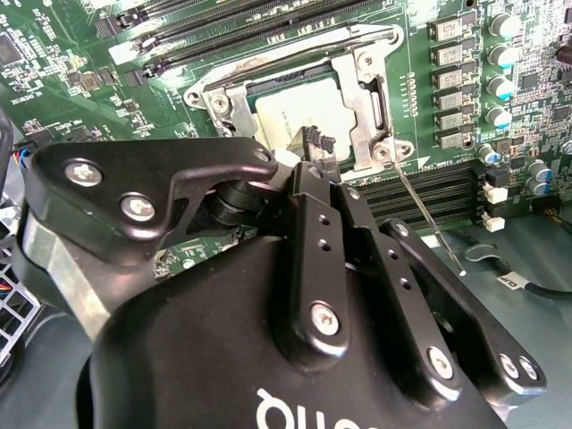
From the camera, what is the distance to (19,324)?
23.2 cm

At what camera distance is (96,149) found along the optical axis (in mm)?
81

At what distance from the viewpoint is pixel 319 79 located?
160 mm

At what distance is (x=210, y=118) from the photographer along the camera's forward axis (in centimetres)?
18.0

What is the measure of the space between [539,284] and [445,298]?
11.0 centimetres

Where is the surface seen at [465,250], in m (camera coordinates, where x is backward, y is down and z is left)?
(-0.208, 0.022, -0.107)

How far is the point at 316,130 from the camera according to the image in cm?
16.3

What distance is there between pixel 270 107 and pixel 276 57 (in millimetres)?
22

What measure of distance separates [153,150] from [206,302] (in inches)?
1.80

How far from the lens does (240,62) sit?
0.530 feet

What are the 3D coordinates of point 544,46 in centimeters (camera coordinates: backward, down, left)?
(-15.6, -7.4, -11.6)

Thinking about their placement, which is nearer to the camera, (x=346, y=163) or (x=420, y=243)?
(x=420, y=243)

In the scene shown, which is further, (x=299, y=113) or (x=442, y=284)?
(x=299, y=113)

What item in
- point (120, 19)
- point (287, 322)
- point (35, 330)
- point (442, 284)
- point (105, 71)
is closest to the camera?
point (287, 322)

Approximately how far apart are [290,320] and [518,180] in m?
0.191

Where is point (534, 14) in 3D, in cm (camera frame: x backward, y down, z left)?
(-14.9, -8.4, -10.6)

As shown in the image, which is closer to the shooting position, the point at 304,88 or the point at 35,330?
the point at 304,88

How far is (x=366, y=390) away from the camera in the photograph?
0.067 metres

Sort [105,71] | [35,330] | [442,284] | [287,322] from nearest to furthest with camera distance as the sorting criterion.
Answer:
1. [287,322]
2. [442,284]
3. [105,71]
4. [35,330]

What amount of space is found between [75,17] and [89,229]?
0.133m

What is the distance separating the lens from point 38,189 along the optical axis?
6.9 centimetres

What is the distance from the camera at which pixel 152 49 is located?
0.515 ft

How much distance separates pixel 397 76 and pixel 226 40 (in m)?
0.080
